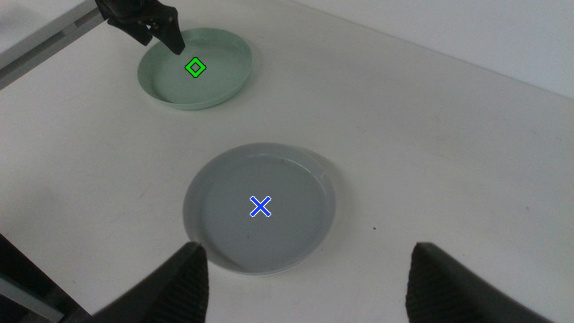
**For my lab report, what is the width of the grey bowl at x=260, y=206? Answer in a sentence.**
I'd say 7.2 inches.

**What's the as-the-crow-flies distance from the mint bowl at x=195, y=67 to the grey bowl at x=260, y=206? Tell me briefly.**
Roughly 11.5 inches.

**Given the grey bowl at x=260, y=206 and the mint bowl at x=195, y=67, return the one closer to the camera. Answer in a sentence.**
It looks like the grey bowl is nearer.

